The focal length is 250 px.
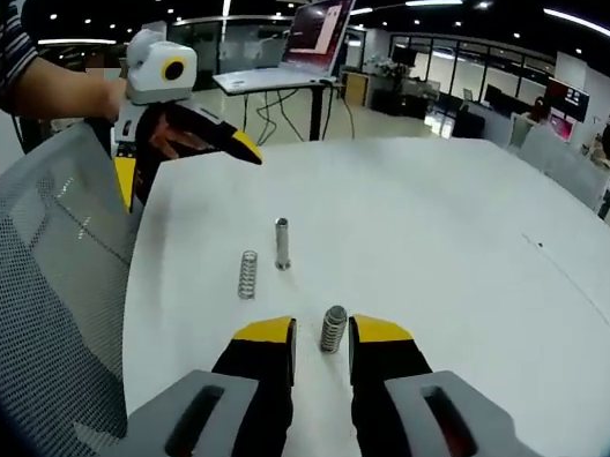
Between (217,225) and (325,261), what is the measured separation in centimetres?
14.7

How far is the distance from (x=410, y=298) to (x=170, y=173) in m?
0.455

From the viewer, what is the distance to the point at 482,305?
0.683 ft

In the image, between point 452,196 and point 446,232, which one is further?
point 452,196

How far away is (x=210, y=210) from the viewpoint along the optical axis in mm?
331

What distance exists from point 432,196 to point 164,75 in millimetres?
434

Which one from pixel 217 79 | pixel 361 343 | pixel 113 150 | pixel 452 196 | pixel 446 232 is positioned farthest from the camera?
pixel 217 79

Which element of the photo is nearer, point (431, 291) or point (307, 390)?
point (307, 390)

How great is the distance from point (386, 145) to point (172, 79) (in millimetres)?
534

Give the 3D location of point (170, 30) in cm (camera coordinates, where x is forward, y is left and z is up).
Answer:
(329.2, 292.5, 409.8)

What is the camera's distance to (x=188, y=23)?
334.8 centimetres

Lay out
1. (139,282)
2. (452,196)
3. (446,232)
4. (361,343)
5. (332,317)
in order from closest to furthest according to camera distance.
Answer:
1. (361,343)
2. (332,317)
3. (139,282)
4. (446,232)
5. (452,196)

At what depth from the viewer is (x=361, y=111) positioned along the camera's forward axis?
13.495 ft

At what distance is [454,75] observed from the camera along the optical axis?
373.4 cm

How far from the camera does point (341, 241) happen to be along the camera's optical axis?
0.955 ft

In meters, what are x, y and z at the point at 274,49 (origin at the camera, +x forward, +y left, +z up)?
(4.148, 0.688, 3.777)

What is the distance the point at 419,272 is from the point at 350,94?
15.602 ft

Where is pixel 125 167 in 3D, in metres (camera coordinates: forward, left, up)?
(0.170, 0.160, 0.051)

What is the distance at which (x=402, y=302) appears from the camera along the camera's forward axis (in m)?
0.220

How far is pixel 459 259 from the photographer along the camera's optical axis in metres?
0.267

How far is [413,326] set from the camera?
19.8cm

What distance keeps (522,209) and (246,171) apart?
58.7 cm

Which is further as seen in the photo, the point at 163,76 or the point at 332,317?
the point at 163,76
